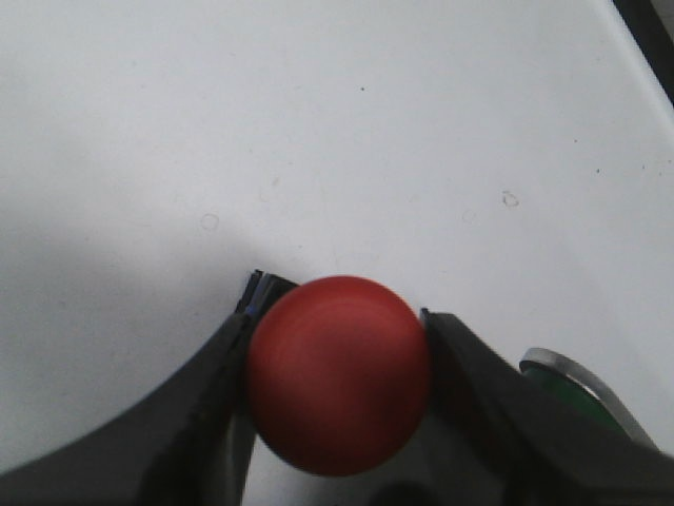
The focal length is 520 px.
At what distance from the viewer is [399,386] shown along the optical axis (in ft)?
0.345

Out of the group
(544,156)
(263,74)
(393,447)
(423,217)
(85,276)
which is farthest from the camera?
(544,156)

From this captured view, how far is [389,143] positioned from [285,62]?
48mm

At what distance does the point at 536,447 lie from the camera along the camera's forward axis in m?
0.068

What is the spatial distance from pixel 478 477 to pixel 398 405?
23mm

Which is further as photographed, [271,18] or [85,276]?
[271,18]

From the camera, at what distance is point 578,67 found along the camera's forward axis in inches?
9.56

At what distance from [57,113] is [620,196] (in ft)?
0.796

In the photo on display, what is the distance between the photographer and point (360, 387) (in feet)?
0.339

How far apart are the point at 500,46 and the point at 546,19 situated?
31 mm

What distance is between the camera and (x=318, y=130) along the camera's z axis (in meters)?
0.184

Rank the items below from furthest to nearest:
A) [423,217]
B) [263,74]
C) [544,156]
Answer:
1. [544,156]
2. [423,217]
3. [263,74]

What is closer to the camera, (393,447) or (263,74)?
(393,447)

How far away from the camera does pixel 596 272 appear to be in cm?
24.6

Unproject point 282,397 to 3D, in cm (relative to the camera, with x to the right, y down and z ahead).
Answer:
(-1.1, 3.3, 10.2)

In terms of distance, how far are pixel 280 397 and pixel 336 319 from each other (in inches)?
0.74

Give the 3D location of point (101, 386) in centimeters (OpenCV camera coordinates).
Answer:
(-6.9, 4.6, 15.2)

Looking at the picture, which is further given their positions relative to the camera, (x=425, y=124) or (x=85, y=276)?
(x=425, y=124)

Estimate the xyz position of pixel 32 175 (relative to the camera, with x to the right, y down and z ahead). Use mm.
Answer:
(-85, -15, 145)

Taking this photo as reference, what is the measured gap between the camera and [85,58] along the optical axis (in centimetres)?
15.2

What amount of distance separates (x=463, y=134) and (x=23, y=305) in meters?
0.166

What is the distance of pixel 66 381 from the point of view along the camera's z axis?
0.485 feet

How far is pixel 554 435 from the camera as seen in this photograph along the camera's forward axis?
7.1 cm
